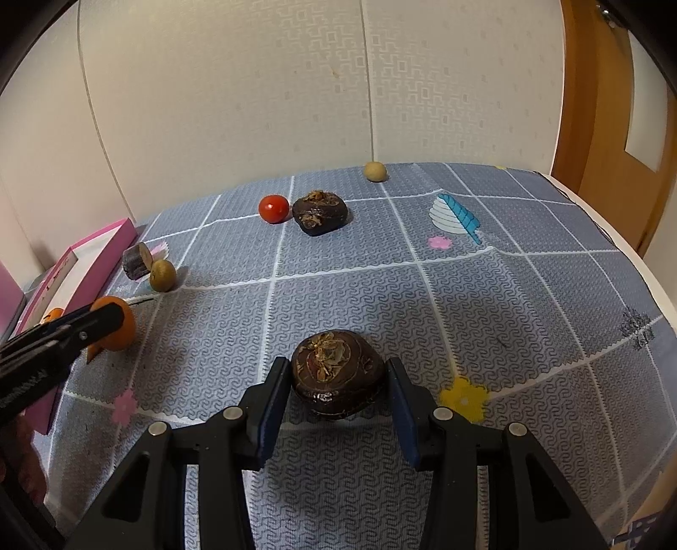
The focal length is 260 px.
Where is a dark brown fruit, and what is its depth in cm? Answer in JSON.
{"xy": [339, 373], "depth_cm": 10.4}
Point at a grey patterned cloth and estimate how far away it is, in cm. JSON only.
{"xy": [541, 314], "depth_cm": 13.6}
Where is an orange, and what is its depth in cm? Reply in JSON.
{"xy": [121, 339], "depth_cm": 13.5}
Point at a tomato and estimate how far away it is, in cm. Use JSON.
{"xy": [273, 207], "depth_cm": 22.4}
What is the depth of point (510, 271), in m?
0.164
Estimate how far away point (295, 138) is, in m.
0.286
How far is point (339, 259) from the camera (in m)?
0.191
